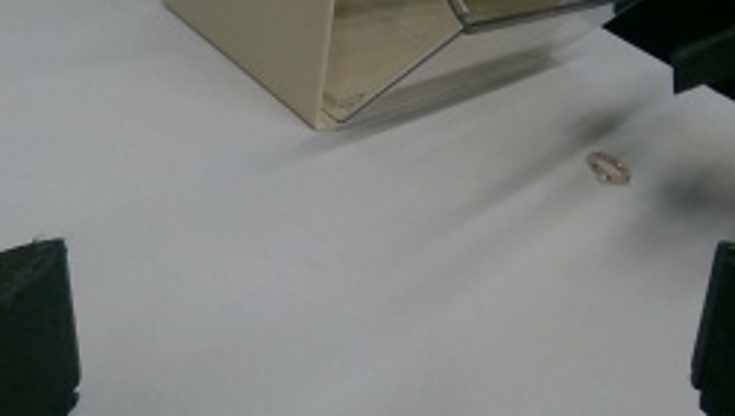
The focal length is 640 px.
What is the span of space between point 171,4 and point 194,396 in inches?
9.41

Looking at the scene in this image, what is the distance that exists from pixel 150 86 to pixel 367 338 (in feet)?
0.52

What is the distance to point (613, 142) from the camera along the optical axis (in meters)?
0.41

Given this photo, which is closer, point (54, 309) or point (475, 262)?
point (54, 309)

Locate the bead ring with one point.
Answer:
(610, 168)

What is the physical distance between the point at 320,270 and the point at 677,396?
0.15 metres

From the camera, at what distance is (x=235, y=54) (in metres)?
0.32

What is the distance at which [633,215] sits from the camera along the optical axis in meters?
0.35

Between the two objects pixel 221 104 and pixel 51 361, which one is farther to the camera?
pixel 221 104

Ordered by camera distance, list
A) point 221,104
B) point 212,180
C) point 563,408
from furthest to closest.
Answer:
point 221,104
point 212,180
point 563,408

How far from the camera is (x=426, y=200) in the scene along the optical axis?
0.30 m

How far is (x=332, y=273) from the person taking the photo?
0.788 feet

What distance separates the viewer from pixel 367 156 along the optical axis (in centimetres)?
30.7

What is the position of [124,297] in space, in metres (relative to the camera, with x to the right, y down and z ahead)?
(-0.078, 0.029, 0.200)

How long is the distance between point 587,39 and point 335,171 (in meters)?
0.35

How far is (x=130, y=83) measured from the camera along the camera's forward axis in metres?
0.29

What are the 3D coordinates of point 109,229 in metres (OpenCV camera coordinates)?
(-0.091, 0.008, 0.218)

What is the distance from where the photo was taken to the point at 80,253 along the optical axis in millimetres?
207
